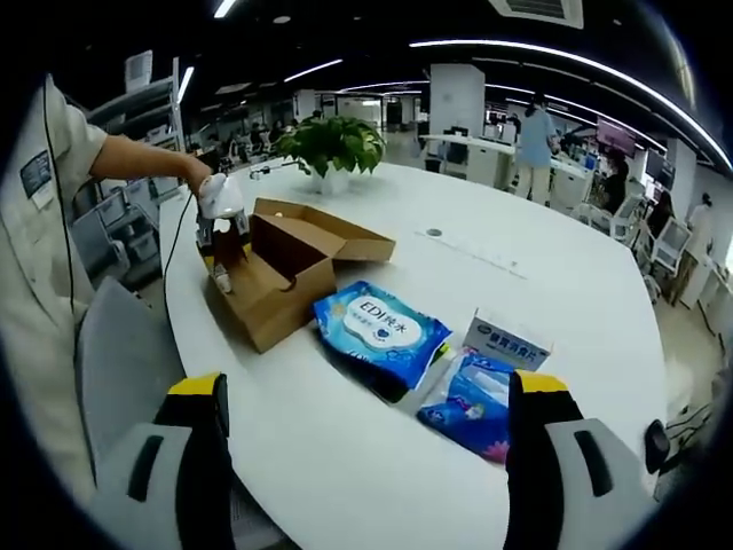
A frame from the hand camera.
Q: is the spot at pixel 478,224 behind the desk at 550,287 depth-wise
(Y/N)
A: Y
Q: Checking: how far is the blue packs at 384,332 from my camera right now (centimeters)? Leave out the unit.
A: 29.3
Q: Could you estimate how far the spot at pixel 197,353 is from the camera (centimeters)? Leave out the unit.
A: 30.3
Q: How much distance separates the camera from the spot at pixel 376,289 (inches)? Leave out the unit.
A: 14.4
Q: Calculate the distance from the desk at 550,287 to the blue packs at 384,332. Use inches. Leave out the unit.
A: 15.0
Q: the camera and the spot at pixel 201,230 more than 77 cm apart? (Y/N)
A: N
